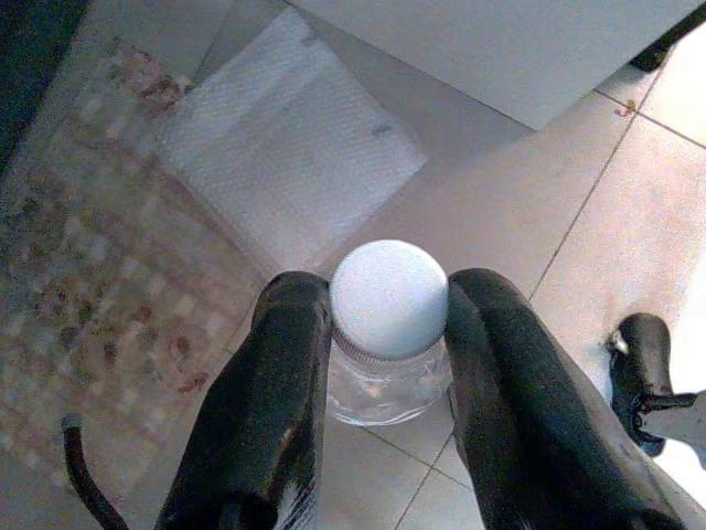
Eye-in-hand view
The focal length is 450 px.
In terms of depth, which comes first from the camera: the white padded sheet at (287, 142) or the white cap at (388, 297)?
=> The white cap.
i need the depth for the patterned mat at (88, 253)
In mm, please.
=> 679 mm.
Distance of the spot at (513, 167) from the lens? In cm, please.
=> 63.0 cm.
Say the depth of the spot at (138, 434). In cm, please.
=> 68.3 cm.
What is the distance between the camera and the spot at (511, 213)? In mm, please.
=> 630 mm.
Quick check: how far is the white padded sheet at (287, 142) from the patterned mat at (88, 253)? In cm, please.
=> 34.5 cm.
